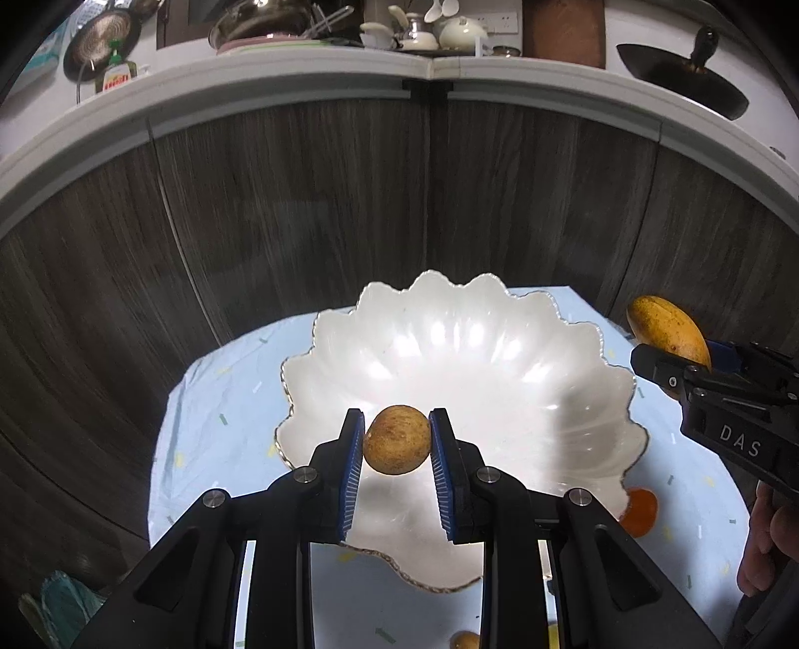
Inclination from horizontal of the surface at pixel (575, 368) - 58°
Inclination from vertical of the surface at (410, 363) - 64°
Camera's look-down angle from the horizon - 39°
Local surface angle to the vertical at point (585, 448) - 47°
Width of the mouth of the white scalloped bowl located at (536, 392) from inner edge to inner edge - 10 inches
